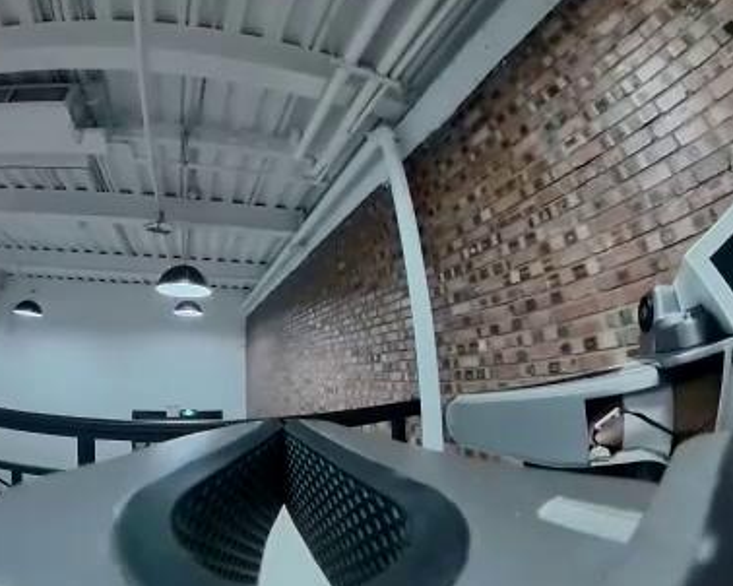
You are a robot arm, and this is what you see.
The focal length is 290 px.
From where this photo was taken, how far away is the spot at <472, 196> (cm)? 140.6 cm
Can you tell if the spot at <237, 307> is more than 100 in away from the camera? Yes
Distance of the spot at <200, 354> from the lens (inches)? 202.2 in
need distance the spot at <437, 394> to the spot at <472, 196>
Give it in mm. 938 mm
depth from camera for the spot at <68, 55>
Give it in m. 0.711 m
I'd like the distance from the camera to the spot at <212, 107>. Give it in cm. 172.6 cm
